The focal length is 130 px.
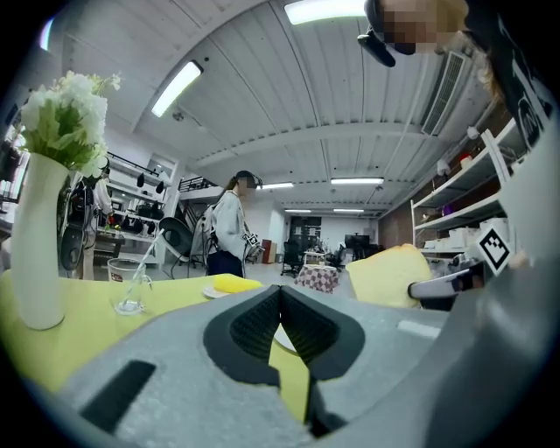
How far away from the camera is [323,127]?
1928 mm

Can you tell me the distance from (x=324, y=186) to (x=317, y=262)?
2.412 meters

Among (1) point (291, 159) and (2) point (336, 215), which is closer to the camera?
(1) point (291, 159)

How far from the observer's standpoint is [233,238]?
0.918 metres

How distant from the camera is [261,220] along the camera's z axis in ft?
17.904

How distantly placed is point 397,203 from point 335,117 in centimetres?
412.7

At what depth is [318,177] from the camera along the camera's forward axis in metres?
3.679

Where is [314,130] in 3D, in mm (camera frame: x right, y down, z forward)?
(580, -1558, 1993)

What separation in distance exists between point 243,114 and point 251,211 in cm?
406.7

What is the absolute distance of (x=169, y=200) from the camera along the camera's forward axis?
2.690m

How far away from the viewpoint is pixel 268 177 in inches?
158.59

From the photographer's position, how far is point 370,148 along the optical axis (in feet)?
7.144

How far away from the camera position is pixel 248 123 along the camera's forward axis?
2.051 metres

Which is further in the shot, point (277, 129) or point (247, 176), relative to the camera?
point (277, 129)

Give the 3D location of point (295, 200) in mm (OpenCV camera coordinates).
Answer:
(626, -877, 5720)

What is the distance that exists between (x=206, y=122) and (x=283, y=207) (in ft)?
14.125

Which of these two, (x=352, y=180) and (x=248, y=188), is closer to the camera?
(x=248, y=188)
